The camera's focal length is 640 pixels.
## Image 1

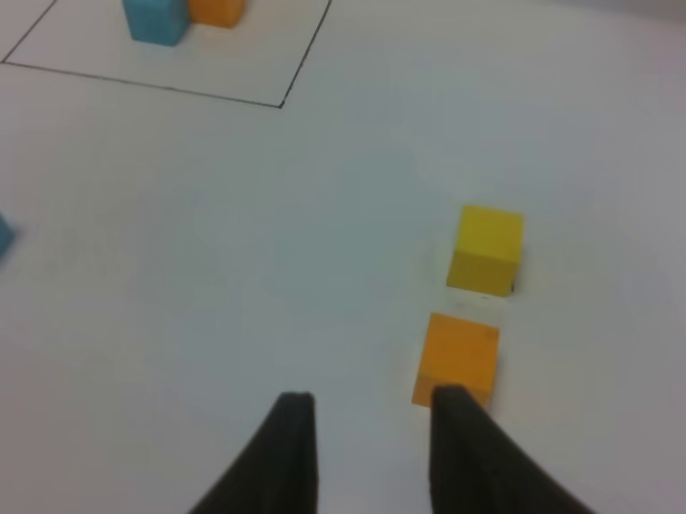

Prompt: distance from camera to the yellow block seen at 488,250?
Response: 40.4 centimeters

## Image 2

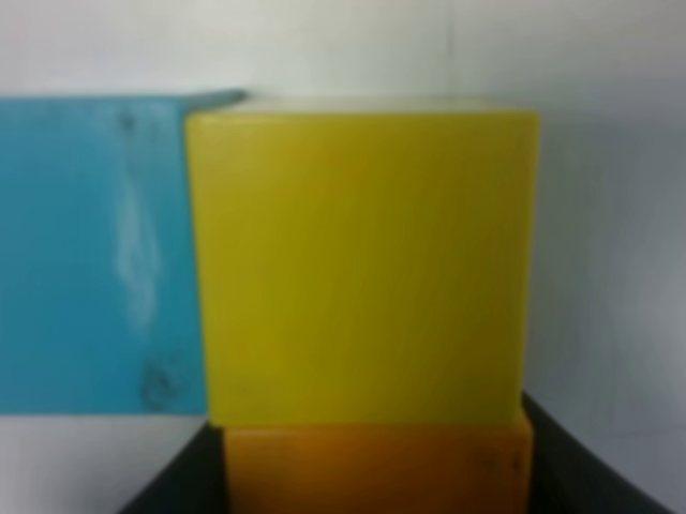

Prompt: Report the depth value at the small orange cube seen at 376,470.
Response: 8.6 centimeters

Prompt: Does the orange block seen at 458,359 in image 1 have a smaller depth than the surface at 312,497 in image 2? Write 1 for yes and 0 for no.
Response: 0

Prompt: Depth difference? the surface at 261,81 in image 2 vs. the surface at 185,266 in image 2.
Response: 3.5 centimeters

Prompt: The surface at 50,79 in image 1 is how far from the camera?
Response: 58.0 centimeters

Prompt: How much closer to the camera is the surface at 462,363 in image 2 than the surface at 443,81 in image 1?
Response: 50.2 centimeters

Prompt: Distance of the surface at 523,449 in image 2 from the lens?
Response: 8.4 centimeters

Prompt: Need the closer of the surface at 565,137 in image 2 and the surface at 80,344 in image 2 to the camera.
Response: The surface at 80,344 in image 2

